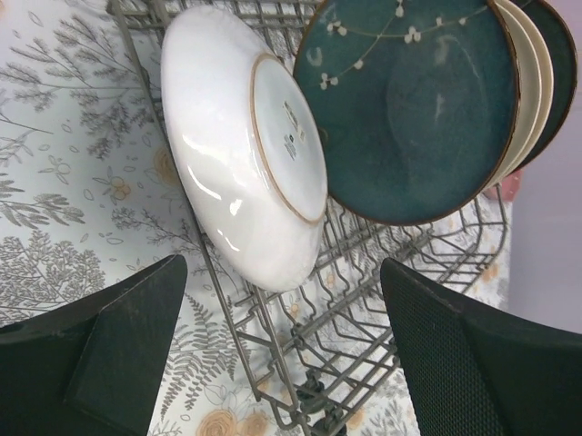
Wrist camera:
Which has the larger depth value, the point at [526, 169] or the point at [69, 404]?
The point at [526, 169].
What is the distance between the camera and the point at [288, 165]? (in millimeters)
253 millimeters.
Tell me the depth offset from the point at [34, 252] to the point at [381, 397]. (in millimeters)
218 millimeters.
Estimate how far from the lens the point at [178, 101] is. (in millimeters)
183 millimeters.
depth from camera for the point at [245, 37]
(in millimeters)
239 millimeters.
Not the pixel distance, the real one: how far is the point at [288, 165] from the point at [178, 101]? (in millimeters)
93 millimeters.
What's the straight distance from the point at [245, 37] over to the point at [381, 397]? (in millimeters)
440 millimeters.
